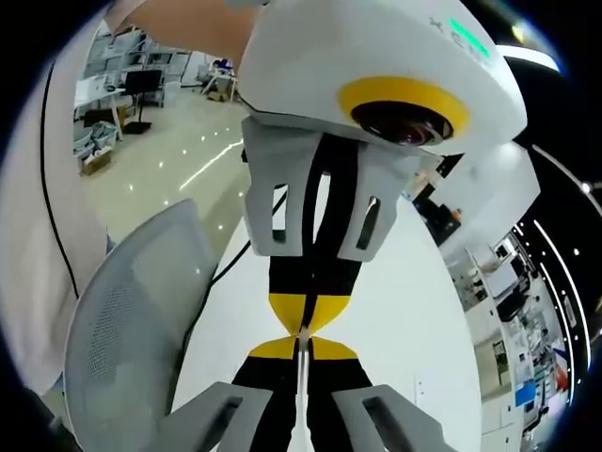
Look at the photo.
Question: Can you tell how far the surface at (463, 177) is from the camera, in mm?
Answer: Around 2208 millimeters.

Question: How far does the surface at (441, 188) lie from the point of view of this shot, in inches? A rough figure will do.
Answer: Its depth is about 103 inches.

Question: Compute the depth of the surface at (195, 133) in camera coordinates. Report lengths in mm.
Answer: I'd say 2697 millimeters.

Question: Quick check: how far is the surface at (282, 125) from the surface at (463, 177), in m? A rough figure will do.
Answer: I get 3.43 meters.

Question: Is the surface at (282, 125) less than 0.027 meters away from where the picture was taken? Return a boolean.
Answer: false

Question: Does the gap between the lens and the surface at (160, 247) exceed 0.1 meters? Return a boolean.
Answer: true

